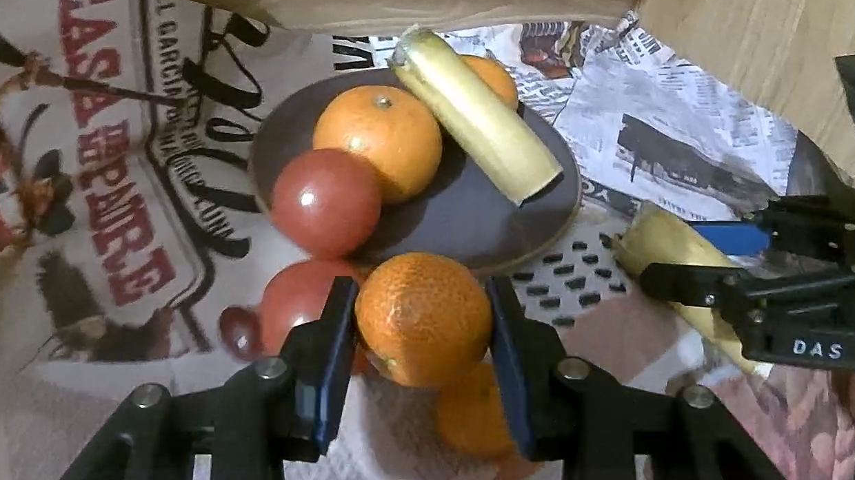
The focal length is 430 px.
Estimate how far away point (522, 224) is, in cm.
21.7
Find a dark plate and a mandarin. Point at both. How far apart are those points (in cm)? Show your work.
Dark plate: at (463, 219), depth ~ 22.6 cm
Mandarin: at (421, 309), depth ~ 9.3 cm
Gap in the image plane ~ 2.3 cm
Depth gap = 22.6 - 9.3 = 13.3 cm
Distance = sqrt(gap in the image plane**2 + depth gap**2) = sqrt(2.3**2 + 13.3**2) = 13.5 cm
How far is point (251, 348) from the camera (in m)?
0.149
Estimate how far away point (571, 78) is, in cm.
41.4
